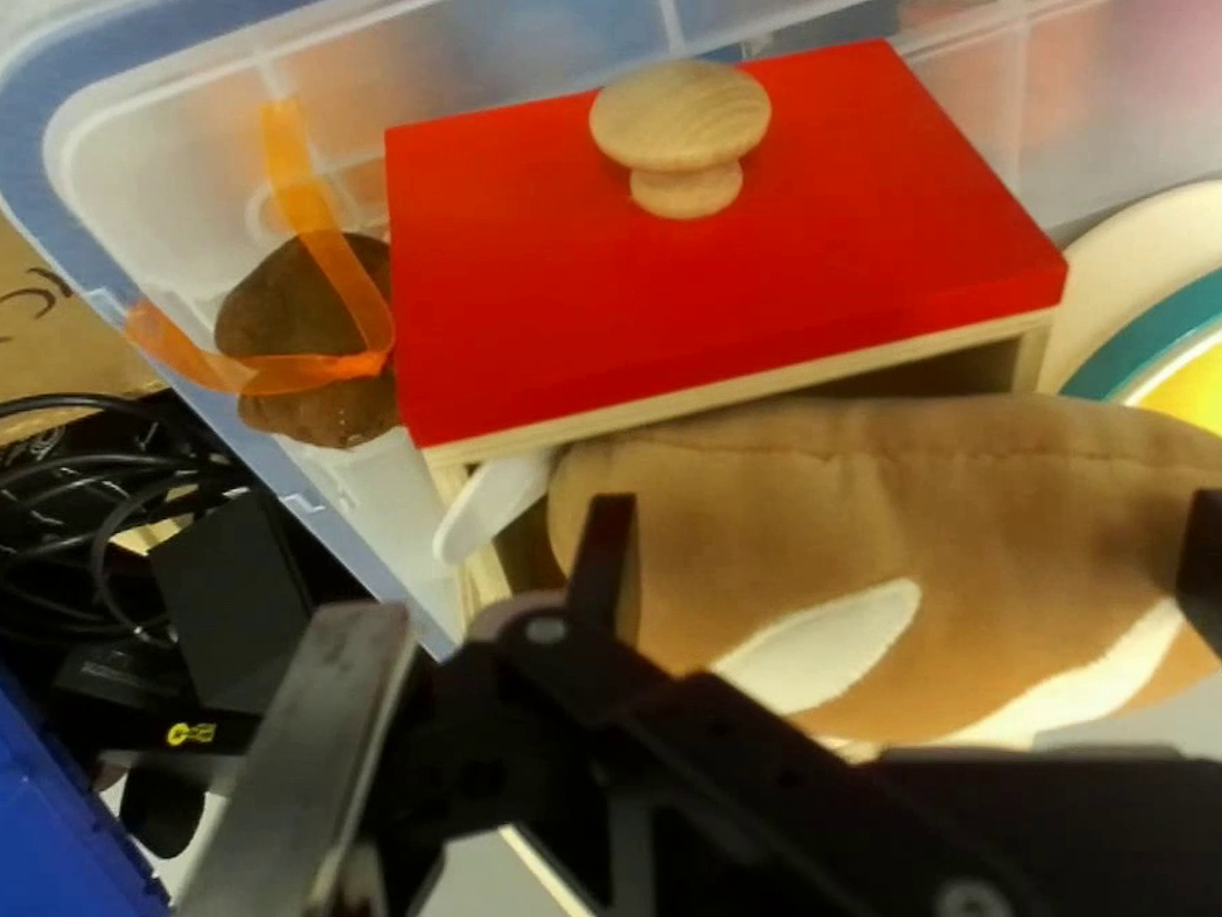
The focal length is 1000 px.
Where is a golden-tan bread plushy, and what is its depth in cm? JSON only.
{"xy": [911, 552], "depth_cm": 15.7}
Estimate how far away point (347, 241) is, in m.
0.228
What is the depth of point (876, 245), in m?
0.182
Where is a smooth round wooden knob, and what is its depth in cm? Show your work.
Pixel: (680, 115)
Opposite edges: (646, 69), (736, 196)
Apparent span = √((736 - 646)² + (196 - 69)²) = 156 px
True span ≈ 2.8 cm
Distance = focal length · true span / apparent span = 1000 · 2.8 / 156 = 17.9 cm
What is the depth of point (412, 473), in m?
0.299
